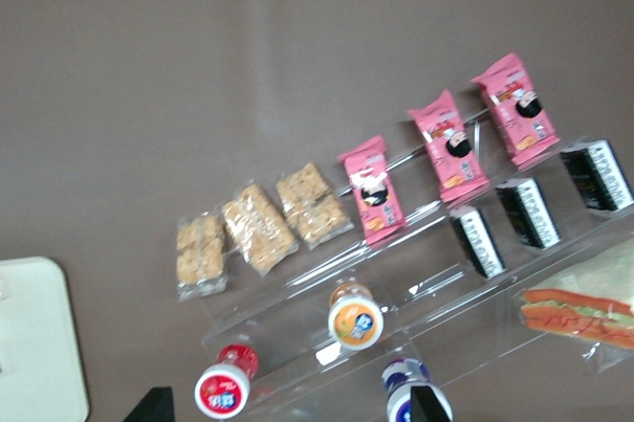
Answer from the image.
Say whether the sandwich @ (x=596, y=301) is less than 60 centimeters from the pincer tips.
yes
